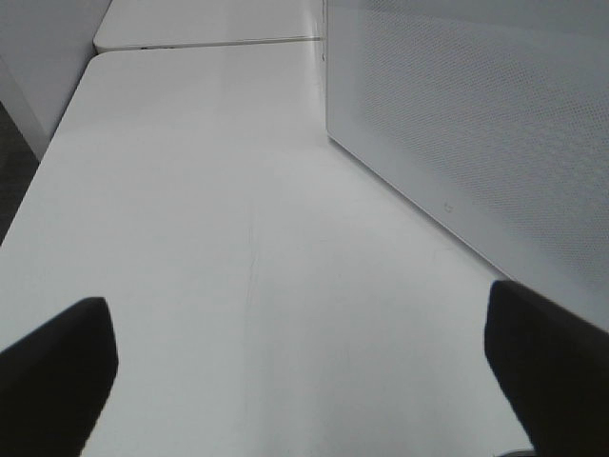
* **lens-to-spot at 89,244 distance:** 0.469 meters
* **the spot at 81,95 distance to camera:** 0.634 meters
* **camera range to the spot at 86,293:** 0.432 meters
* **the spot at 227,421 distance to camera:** 0.353 meters
